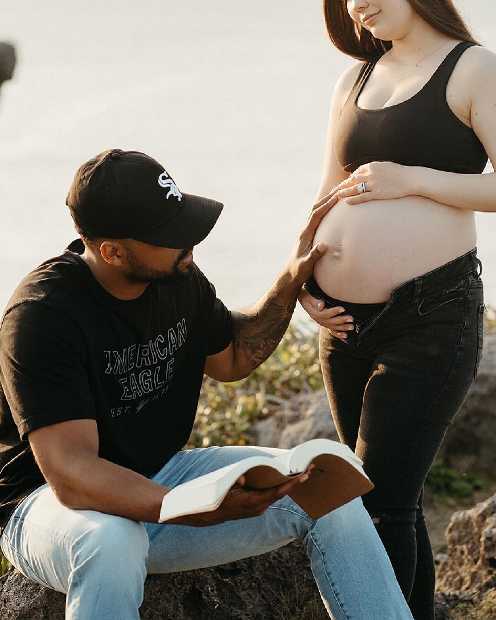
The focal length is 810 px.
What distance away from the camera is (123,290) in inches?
101

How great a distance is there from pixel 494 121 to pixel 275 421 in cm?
296

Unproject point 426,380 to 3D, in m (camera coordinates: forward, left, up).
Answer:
(2.47, -0.54, -0.21)

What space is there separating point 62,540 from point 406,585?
1.05 meters

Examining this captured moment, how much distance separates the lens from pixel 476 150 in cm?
255

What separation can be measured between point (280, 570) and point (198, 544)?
1.98 ft

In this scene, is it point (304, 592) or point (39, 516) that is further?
point (304, 592)

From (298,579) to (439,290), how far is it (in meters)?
1.17

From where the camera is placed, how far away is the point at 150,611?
8.59 ft

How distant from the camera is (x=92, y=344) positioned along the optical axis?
243 cm

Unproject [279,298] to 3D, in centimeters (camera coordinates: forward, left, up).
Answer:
(288, -11, 4)

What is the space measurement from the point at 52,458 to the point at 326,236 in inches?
45.4

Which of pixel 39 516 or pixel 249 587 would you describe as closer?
pixel 39 516

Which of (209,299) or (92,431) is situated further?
(209,299)

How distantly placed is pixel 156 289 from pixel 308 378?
2.88 metres

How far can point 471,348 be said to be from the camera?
8.27 ft

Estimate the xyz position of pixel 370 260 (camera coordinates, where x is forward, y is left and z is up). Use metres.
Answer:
(2.61, -0.39, 0.16)

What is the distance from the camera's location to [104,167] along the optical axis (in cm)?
243

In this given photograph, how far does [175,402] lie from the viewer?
2.73 meters

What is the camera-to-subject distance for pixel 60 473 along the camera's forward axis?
2195 mm

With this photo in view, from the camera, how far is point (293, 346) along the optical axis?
5.90 meters
